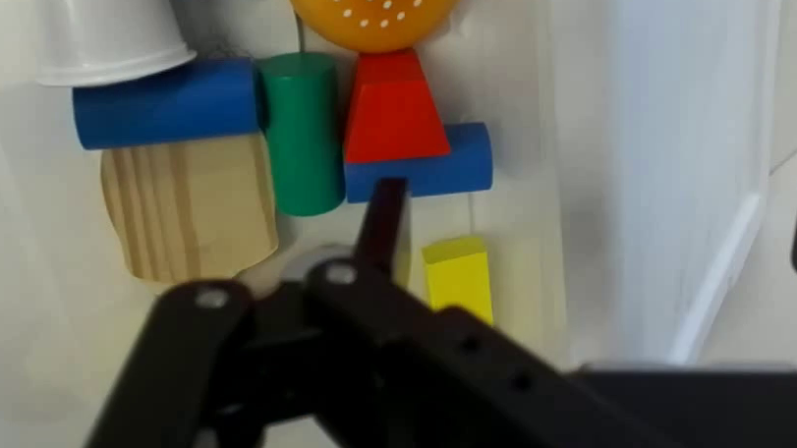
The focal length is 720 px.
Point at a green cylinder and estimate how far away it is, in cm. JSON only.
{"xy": [300, 74], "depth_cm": 27.1}
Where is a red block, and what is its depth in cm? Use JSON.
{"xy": [392, 118], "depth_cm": 26.9}
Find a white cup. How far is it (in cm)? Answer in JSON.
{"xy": [108, 29], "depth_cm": 22.6}
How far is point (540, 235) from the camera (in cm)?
36.3
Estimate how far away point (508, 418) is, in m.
0.08
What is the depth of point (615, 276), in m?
0.19
